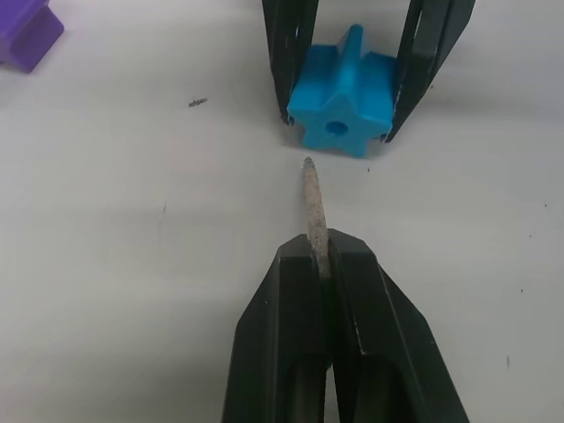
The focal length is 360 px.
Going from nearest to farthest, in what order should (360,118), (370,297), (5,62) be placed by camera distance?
(370,297) < (360,118) < (5,62)

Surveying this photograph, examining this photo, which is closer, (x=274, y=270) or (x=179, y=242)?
(x=274, y=270)

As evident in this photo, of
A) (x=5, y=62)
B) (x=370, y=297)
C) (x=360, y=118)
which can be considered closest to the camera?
(x=370, y=297)

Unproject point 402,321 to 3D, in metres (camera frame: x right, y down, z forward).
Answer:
(0.021, 0.020, 0.064)

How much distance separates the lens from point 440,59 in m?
0.10

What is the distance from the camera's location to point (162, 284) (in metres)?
0.11

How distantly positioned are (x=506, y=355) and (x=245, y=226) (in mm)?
83

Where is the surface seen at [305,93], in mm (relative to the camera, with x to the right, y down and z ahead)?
(7, -37, 113)

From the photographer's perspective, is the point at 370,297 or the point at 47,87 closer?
the point at 370,297

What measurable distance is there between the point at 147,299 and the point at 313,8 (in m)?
0.11

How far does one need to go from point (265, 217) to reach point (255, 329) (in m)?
0.06

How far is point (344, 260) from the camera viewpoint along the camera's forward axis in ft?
0.24

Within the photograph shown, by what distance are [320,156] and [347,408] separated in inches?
3.35

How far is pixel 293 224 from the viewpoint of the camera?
117 mm

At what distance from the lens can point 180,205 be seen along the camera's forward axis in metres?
0.12

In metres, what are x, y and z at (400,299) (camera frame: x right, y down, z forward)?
(0.023, 0.017, 0.068)

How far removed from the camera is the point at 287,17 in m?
0.11

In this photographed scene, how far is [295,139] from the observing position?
13.2cm

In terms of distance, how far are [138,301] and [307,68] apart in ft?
0.30

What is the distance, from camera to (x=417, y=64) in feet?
0.34

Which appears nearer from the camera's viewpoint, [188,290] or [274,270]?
[274,270]

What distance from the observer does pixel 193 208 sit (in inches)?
4.81

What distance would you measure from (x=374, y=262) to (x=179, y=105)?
0.10 meters
